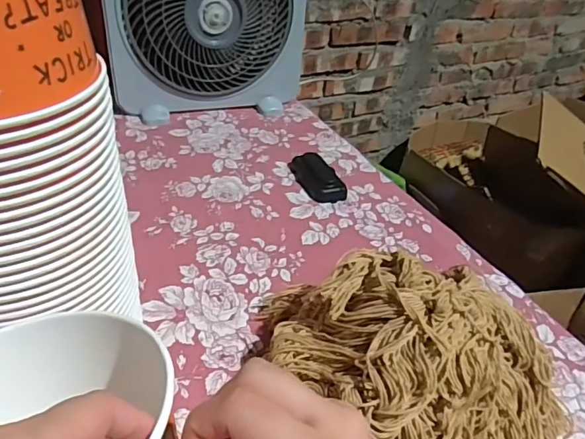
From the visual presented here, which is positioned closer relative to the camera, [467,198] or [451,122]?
[467,198]

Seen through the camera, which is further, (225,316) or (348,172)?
(348,172)

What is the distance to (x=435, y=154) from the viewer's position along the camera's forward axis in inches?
59.33

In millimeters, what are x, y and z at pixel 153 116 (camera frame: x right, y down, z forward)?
(-231, -173, 803)

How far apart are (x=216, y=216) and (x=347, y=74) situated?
0.79 meters

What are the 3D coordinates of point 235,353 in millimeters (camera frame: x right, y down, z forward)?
(-54, 127, 455)

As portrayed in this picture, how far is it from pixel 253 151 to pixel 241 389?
58.2 cm

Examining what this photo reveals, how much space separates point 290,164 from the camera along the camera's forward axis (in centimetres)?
73.1

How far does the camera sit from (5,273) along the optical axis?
0.32 meters

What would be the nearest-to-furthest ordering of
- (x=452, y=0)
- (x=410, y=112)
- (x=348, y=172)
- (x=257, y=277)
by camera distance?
(x=257, y=277), (x=348, y=172), (x=452, y=0), (x=410, y=112)

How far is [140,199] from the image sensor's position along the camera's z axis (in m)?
0.63

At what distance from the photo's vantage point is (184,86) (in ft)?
2.64

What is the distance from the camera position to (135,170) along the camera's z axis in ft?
2.25

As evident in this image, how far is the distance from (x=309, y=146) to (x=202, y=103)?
0.671 feet

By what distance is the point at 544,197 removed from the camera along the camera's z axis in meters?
1.42

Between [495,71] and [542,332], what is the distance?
4.124 feet

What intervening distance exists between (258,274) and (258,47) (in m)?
0.45

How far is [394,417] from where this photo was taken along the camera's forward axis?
1.103ft

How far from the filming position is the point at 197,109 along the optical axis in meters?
0.84

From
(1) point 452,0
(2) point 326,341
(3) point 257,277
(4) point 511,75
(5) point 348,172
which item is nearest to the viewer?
(2) point 326,341

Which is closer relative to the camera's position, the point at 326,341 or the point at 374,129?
the point at 326,341

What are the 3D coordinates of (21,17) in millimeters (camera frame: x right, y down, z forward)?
(-139, -104, 247)

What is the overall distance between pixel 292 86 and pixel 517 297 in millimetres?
549
